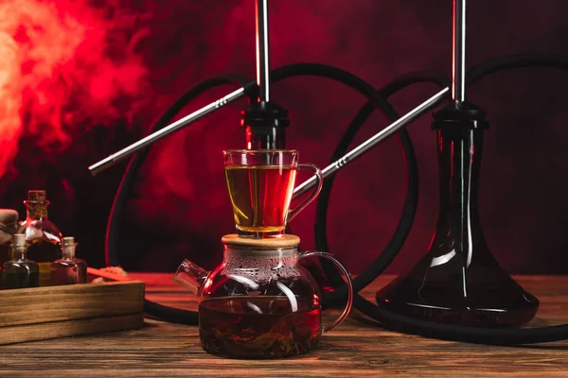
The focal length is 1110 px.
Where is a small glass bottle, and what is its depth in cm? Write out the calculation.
Position in the image: (41, 234)
Endpoints: (33, 190), (48, 284)
Apparent size = sqrt((48 - 33)**2 + (284 - 190)**2) = 95 px
True size ~ 12.4 cm
Depth = focal length * true size / apparent size = 1110 * 12.4 / 95 = 144.9 cm
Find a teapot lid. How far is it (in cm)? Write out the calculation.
Position in the image: (261, 242)
Endpoints: (221, 240), (299, 242)
Apparent size = sqrt((299 - 221)**2 + (242 - 240)**2) = 78 px
True size ~ 8.5 cm
Depth = focal length * true size / apparent size = 1110 * 8.5 / 78 = 121.0 cm
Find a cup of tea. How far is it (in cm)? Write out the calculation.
Position in the image: (265, 189)
Endpoints: (261, 237), (267, 149)
Apparent size = sqrt((267 - 261)**2 + (237 - 149)**2) = 88 px
True size ~ 9.6 cm
Depth = focal length * true size / apparent size = 1110 * 9.6 / 88 = 121.1 cm
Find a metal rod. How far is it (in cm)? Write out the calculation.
Position in the image: (165, 131)
Endpoints: (91, 171), (242, 90)
Apparent size = sqrt((242 - 91)**2 + (171 - 90)**2) = 171 px
True size ~ 21.5 cm
Depth = focal length * true size / apparent size = 1110 * 21.5 / 171 = 139.6 cm
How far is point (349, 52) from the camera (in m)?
1.76
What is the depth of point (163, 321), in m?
1.37
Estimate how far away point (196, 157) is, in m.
1.78
